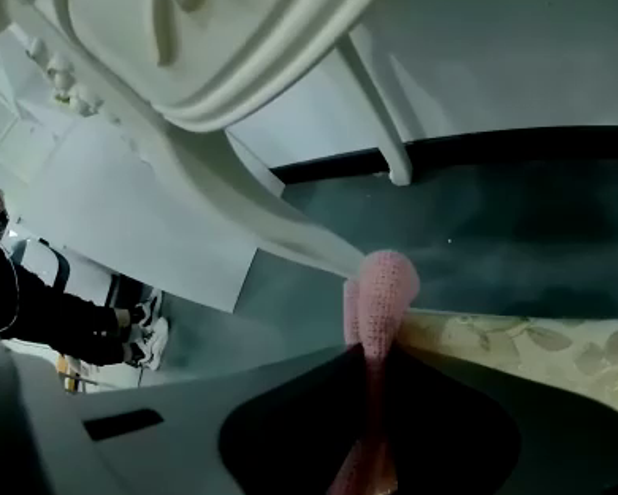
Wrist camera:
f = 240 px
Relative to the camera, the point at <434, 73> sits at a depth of 37.6 cm.
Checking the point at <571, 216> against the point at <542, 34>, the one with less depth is the point at <542, 34>.
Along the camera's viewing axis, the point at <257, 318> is 84.3 cm out.
